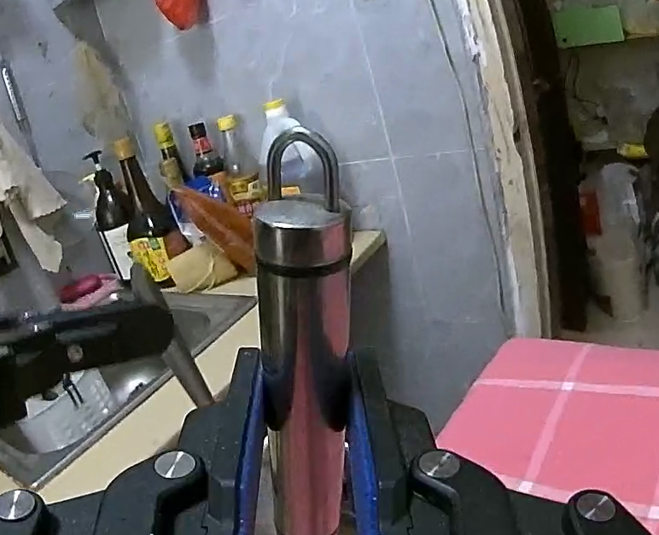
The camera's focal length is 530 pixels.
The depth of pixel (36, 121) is 34 inches.
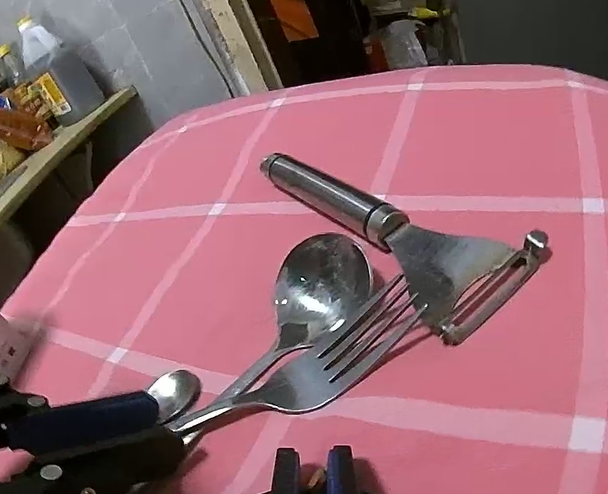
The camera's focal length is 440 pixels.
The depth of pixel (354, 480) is 4 inches.
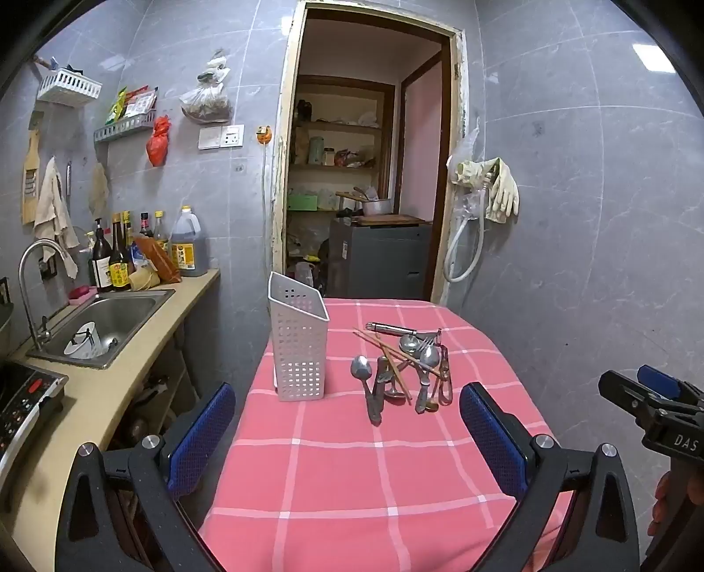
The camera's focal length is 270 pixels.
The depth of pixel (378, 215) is 64 inches.
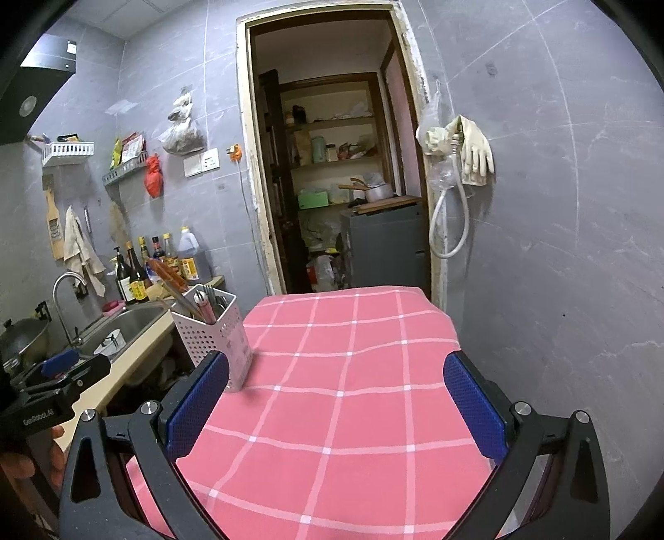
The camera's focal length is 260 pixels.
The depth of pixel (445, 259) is 40 inches.
